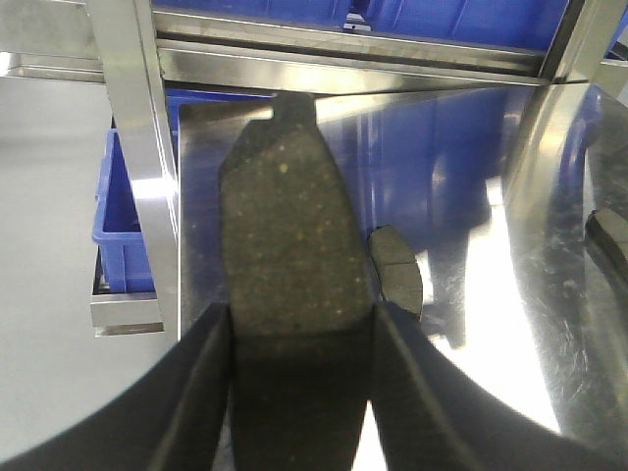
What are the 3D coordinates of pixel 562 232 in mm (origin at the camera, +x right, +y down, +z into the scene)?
(251, 17, 466)

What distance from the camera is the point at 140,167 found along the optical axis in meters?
0.648

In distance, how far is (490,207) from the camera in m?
0.491

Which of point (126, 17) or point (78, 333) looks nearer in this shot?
point (126, 17)

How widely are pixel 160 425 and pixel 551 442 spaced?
0.053 metres

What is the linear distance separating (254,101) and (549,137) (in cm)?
37.1

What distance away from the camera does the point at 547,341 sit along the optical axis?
373 mm

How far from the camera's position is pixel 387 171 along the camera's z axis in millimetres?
528

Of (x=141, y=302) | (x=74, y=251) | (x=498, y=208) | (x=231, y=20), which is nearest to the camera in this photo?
(x=498, y=208)

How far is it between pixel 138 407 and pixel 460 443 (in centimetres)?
4.6

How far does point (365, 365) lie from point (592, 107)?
0.690m

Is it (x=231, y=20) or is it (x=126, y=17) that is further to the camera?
(x=231, y=20)

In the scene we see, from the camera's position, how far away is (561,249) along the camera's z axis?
1.471 feet

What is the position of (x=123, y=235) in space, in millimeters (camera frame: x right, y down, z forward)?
(-310, 36, 841)

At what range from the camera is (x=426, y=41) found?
0.694 meters

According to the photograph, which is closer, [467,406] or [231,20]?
[467,406]

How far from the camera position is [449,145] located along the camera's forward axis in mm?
573

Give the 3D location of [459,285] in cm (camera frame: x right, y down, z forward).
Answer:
(13.4, 6.0, 41.0)

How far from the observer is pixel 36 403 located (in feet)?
3.828

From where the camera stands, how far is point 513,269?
42.7 cm

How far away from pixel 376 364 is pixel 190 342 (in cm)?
4.2

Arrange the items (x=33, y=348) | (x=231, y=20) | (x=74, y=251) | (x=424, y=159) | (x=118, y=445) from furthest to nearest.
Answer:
(x=74, y=251) → (x=33, y=348) → (x=231, y=20) → (x=424, y=159) → (x=118, y=445)

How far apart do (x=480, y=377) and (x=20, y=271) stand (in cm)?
149.5
